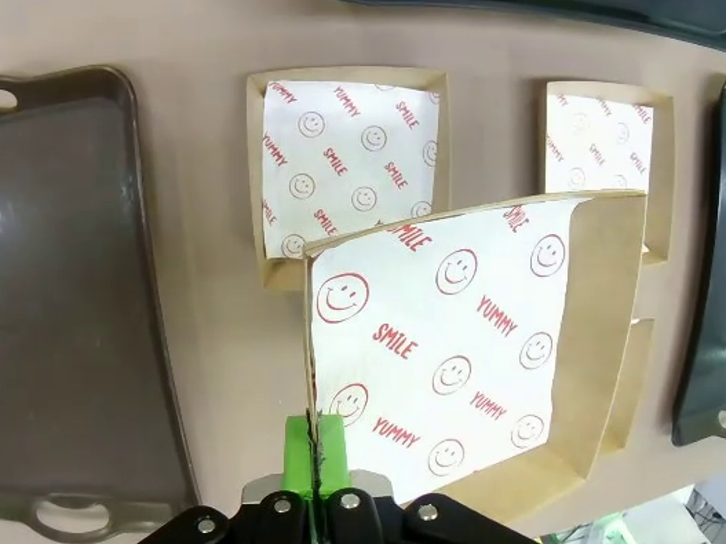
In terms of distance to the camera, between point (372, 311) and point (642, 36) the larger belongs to point (642, 36).
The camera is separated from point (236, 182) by 34.1 cm.
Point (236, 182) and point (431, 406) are 22.4 cm apart.
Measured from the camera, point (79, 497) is 38.7 cm away.
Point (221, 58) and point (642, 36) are 34.9 cm apart.
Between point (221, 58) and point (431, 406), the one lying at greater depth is point (221, 58).
